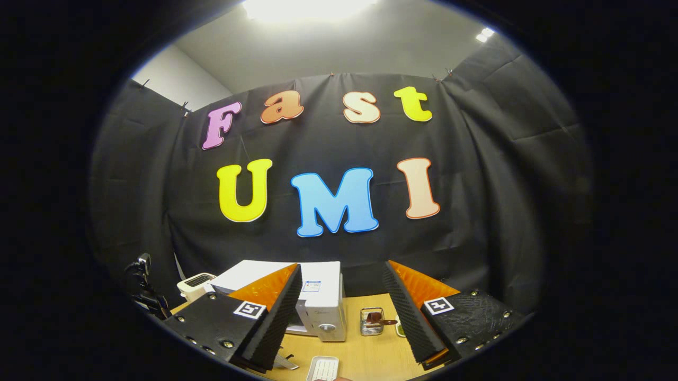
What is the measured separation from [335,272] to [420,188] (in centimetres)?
53.0

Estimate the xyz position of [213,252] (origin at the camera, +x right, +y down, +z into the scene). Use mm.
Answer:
(-659, 344, 643)

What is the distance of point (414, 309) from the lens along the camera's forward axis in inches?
2.54

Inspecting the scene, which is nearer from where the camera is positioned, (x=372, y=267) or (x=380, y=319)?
(x=380, y=319)

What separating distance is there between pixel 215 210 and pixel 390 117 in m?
1.008

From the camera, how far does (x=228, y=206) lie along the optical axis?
67.3cm

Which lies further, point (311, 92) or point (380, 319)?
point (311, 92)

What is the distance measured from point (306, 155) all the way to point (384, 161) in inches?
13.35

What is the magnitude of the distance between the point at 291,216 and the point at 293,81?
840 millimetres

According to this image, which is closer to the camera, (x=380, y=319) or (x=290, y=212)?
(x=380, y=319)

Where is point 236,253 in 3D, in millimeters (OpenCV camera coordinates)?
(-503, 327, 661)

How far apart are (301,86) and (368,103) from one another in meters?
0.383

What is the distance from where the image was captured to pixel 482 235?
1.951 feet

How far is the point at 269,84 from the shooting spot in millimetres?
729

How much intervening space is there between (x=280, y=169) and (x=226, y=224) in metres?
0.405

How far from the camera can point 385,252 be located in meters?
0.674

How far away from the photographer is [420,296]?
3.07 inches

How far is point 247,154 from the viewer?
69.8 centimetres

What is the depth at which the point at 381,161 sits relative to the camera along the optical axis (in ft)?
2.323

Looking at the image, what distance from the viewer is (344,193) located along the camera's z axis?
0.696m

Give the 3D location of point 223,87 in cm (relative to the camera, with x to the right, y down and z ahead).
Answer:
(-152.8, -158.2, 135.5)
